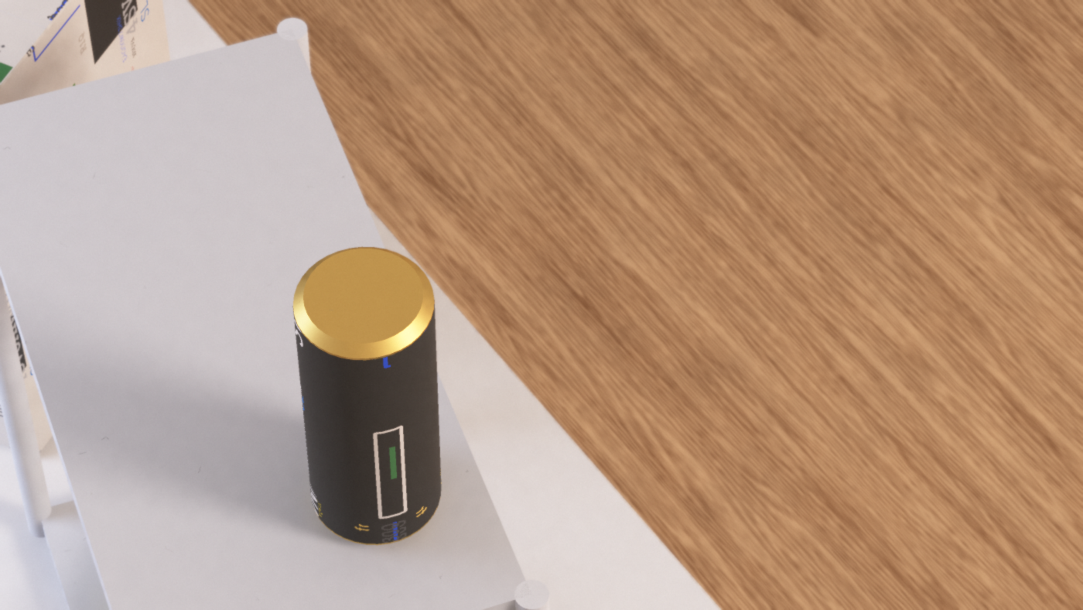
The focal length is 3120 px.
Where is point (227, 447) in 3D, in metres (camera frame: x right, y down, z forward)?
(-0.130, 0.059, 1.287)

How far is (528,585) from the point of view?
1.25 meters

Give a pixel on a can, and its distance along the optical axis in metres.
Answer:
[369, 393], 1.171 metres

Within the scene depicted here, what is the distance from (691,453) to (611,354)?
115 mm

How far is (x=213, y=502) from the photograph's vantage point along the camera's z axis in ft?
4.17

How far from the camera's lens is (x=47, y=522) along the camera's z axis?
164.1cm

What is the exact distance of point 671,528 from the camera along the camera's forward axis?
240.2cm

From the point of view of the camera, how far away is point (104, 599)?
161.2cm

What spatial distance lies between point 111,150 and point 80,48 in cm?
18.1

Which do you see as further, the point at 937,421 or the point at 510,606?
the point at 937,421

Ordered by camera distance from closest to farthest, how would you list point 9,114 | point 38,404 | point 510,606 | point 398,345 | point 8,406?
point 398,345 < point 510,606 < point 9,114 < point 8,406 < point 38,404

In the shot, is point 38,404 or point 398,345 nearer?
point 398,345

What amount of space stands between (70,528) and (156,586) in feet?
1.33

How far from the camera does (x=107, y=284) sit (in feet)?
4.39

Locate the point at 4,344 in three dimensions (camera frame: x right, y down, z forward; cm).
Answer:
(-26.2, 1.9, 151.9)

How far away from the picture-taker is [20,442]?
5.197 feet

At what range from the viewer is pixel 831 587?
2370mm

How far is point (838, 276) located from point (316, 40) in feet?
1.67
